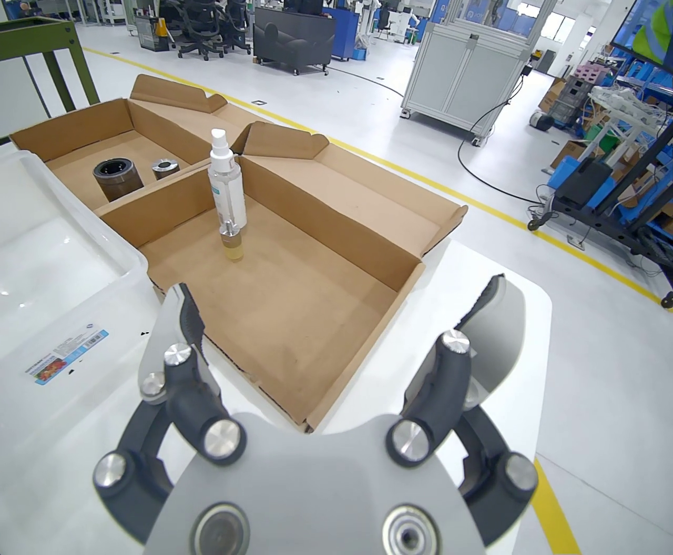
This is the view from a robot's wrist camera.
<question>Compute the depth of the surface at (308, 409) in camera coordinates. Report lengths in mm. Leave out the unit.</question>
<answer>243</answer>
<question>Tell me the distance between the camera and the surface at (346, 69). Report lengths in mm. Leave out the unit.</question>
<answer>3825</answer>
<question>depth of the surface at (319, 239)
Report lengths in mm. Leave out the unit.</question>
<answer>392</answer>
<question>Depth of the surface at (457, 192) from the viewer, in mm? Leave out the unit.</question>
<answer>1807</answer>
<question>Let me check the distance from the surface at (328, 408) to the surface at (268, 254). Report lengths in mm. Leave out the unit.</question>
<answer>235</answer>
